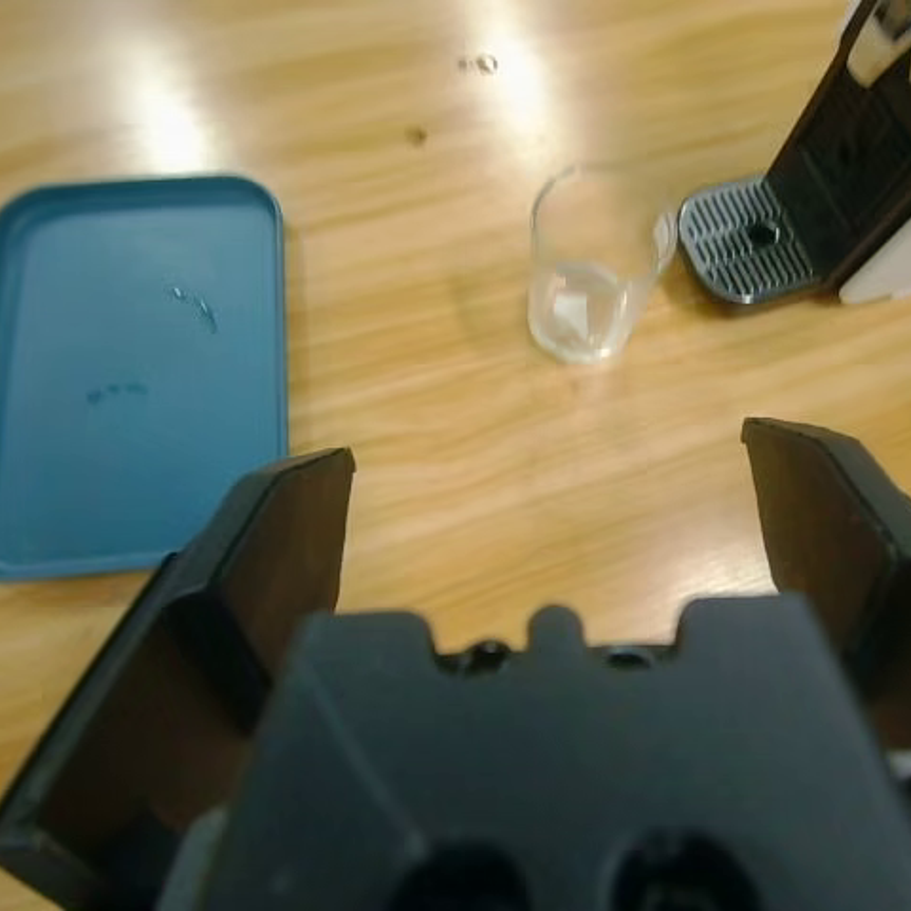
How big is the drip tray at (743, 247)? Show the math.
Real size ~ 8.2 cm
Opposite edges: (711, 189), (771, 299)
Size in the image = sqrt((771 - 711)**2 + (299 - 189)**2) = 125 px
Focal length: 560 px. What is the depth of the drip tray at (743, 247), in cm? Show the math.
Depth = focal length * real size / size in the image = 560 * 8.2 / 125 = 36.7 cm
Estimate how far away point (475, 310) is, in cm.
34.9
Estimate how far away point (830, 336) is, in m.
0.368
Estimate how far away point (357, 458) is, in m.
0.318
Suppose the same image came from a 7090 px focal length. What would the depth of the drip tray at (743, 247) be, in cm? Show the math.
Depth = focal length * real size / size in the image = 7090 * 8.2 / 125 = 465.1 cm
